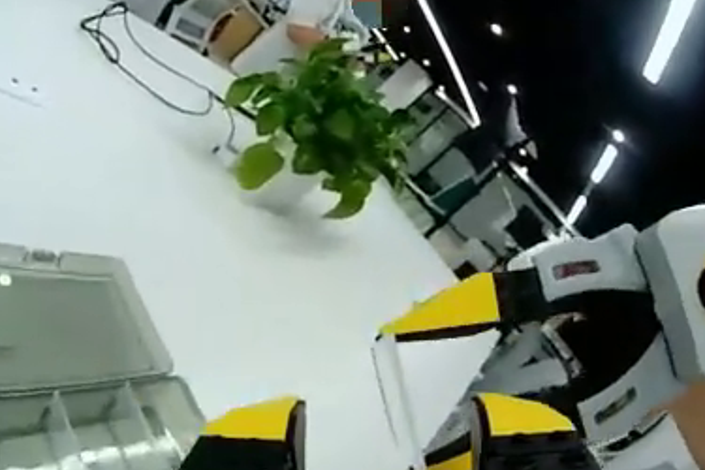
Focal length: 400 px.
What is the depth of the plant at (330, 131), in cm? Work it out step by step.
True size ≈ 27.2 cm
Edge pixels: (236, 171), (385, 109)
Size in pixels = √((385 - 236)² + (171 - 109)²) = 161 px
Depth = focal length × true size / size in pixels = 400 × 27.2 / 161 = 67.6 cm
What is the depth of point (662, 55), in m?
1.878
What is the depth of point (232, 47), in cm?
391.8
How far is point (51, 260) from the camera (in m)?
0.222
